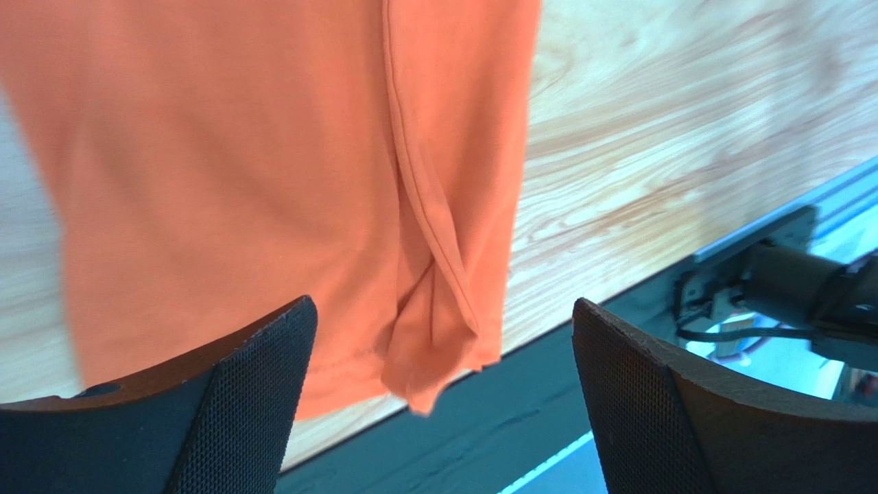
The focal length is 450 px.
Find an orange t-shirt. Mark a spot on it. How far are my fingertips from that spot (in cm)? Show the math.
Where the fingertips would meet: pixel (443, 308), depth ≈ 14.9 cm
Orange t-shirt: pixel (276, 139), depth ≈ 17.5 cm
Ahead = object depth - fingertip depth = 17.5 - 14.9 = 2.6 cm
Right of the fingertips ≈ -6.6 cm
Down from the fingertips ≈ -6.3 cm
Straight-line distance = √(ahead² + right² + down²) = √(2.6² + (-6.6)² + (-6.3)²) = 9.5 cm
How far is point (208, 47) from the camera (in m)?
0.154
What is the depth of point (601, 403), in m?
0.120
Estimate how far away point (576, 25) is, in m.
0.226
